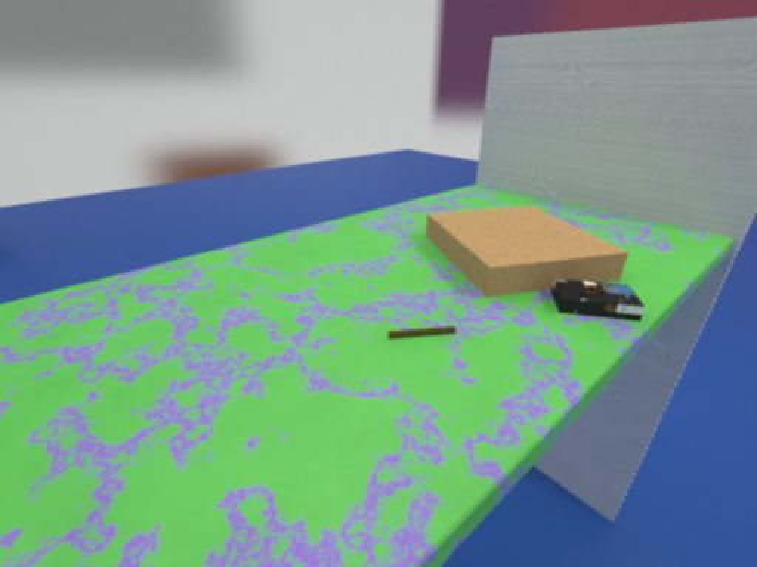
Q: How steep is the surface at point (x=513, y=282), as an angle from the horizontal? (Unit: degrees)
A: 90
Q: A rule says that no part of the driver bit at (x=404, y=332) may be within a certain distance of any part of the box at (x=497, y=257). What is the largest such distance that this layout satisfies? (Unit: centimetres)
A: 8.9
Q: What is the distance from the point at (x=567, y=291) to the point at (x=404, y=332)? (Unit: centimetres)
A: 20.5
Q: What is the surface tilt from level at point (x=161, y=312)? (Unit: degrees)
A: 0
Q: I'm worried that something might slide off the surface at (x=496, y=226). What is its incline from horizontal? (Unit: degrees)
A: 0
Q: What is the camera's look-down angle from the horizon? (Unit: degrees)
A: 28
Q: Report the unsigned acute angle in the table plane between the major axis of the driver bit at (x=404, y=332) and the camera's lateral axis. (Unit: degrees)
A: 8
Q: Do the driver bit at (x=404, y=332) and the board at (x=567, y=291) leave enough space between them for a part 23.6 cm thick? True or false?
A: False.
